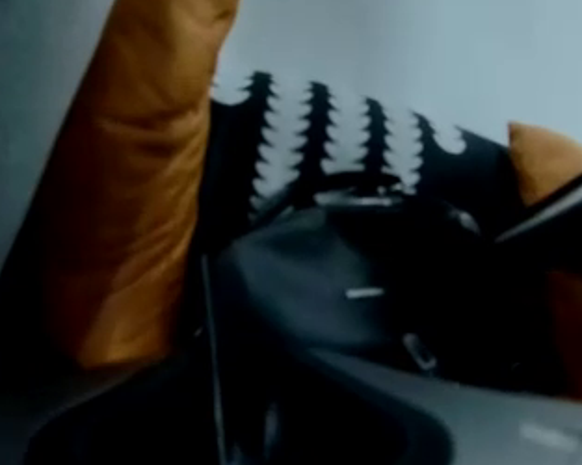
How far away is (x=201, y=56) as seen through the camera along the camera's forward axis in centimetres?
15.2

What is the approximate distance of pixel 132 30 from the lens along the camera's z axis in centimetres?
12.3

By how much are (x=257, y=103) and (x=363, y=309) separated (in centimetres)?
21.2

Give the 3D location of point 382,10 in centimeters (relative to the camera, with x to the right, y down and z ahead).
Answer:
(11.8, -25.7, 27.5)

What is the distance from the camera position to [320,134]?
27.5cm

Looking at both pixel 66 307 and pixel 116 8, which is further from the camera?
pixel 66 307

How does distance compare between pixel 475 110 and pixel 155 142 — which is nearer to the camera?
pixel 155 142

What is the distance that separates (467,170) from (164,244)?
337 mm

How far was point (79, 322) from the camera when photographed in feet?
0.525

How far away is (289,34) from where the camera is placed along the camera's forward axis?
0.907 ft

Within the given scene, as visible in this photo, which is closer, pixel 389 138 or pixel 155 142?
pixel 155 142

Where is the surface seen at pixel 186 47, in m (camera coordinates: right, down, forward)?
(-0.060, -0.114, 0.142)

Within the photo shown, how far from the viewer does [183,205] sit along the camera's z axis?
0.640 ft

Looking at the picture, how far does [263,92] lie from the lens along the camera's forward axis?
263 millimetres

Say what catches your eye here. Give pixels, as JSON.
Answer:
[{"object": "dark strap", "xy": [205, 350]}]

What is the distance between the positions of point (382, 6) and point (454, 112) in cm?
16.7

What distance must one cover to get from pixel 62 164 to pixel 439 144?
1.182 ft

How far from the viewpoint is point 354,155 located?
11.13 inches
